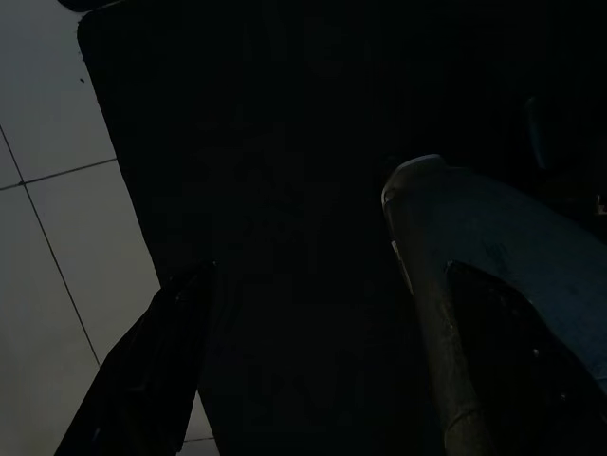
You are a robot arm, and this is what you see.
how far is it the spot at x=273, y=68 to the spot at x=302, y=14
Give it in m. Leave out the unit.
0.079
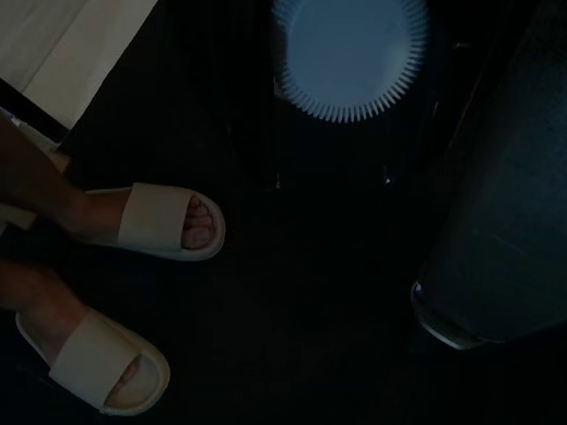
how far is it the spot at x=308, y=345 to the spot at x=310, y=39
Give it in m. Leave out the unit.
0.512
